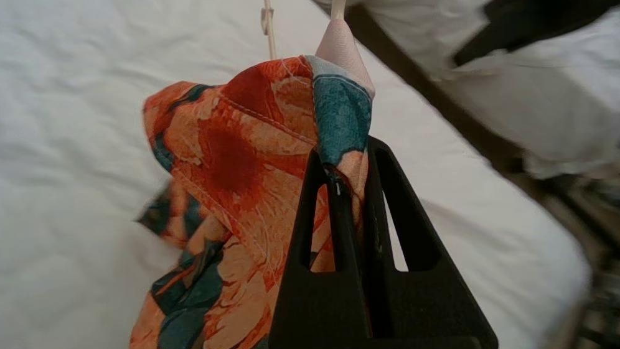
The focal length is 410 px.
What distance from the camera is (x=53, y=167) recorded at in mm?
468

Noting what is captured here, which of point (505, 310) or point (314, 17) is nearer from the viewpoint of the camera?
point (505, 310)

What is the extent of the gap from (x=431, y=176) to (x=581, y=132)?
0.611 meters

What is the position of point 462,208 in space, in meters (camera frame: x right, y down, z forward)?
(0.220, 0.050, 0.586)

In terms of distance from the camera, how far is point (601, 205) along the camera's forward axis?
4.926 feet

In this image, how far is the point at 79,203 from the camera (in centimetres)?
46.0

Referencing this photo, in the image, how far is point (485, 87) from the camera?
3.501 ft

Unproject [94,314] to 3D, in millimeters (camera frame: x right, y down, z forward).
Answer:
(-221, 143, 412)

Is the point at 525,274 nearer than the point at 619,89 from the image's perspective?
Yes

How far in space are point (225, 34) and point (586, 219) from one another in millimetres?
1400

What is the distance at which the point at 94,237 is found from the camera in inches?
17.65

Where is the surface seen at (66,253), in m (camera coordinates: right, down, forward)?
(-0.264, 0.085, 0.434)

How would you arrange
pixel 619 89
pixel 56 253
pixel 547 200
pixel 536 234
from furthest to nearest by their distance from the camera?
pixel 547 200 → pixel 619 89 → pixel 536 234 → pixel 56 253

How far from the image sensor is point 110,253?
44.4 cm

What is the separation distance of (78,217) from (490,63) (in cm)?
99.4

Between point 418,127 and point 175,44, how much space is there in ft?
1.312

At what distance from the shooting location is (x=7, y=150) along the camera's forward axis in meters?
0.464

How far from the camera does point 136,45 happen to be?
57.7cm

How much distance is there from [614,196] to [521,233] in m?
1.205

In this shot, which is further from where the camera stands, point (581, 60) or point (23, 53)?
point (581, 60)

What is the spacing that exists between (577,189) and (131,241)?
1.609m

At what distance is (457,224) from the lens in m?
0.570

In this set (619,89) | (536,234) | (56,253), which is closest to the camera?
(56,253)
